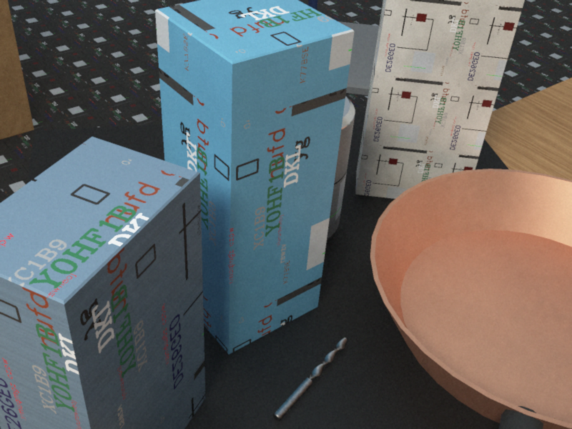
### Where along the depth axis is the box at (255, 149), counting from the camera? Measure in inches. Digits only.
13.2

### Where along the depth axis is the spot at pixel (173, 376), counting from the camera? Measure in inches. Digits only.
13.2

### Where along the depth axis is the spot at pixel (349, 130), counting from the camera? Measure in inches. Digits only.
17.9

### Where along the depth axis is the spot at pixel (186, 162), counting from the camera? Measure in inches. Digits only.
14.6

